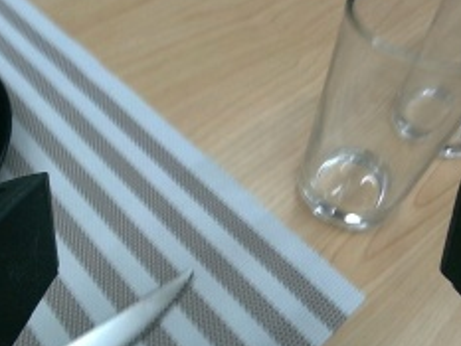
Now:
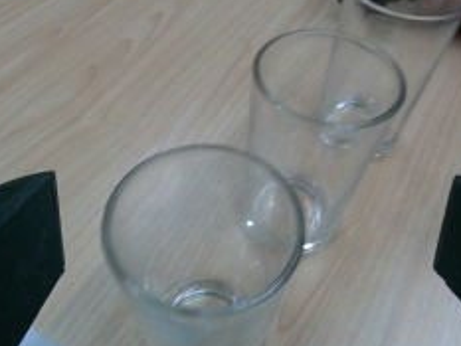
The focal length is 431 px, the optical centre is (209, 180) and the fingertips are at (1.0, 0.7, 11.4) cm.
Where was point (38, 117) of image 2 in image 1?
[216, 9]
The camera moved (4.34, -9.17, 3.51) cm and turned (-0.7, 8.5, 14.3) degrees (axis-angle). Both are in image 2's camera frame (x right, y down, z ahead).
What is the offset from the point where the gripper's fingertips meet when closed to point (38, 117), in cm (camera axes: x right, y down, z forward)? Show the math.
Match in image 1: (216, 9)
Lens distortion: small
Corrected for the turn = (216, 9) rotated by (0.7, -8.5, -14.3) degrees = (108, 12)
Disparity in y = 12 − 117 = -105 px
Pixels from centre = 12 − 180 = -168 px
Depth = (focal length × move down − pixels from centre × move ahead) ÷ disparity = (431 × (-9.17) − (-168) × 3.51) ÷ (-105) = (-3952.27 − (-589.68)) ÷ (-105) = -3362.59 ÷ (-105) = 32.0 cm
Right of the camera = (x − centre x) × depth ÷ focal length = (38 − 209) × 32.0 ÷ 431 = -12.7 cm
Down from the camera = (y − centre y) × depth ÷ focal length = (117 − 180) × 32.0 ÷ 431 = -4.7 cm
Offset = (right, down, depth) − fingertips = (-12.7, -4.7, 32.0) − (1.0, 0.7, 11.4) = (-13.7, -5.4, 20.6) cm
Between the fingers? no
